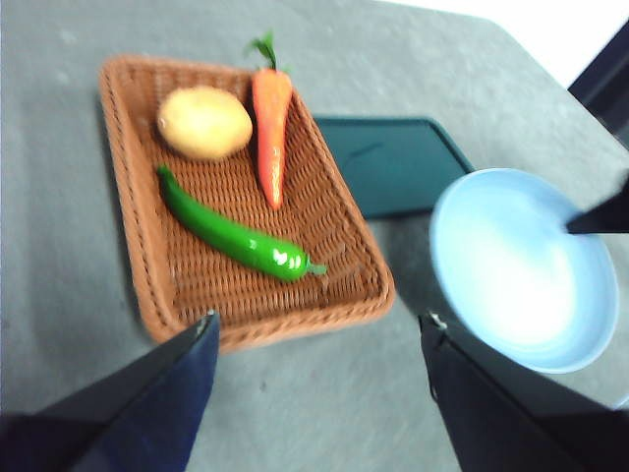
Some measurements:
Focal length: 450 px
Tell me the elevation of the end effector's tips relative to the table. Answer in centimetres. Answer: about 21.6 centimeters
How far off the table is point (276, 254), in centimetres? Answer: about 4.3 centimeters
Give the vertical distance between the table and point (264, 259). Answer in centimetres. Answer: about 3.8 centimeters
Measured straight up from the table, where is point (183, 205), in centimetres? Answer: about 3.2 centimeters
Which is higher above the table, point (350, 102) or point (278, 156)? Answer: point (278, 156)
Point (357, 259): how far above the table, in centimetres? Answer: about 5.0 centimeters
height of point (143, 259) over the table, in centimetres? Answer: about 6.0 centimeters
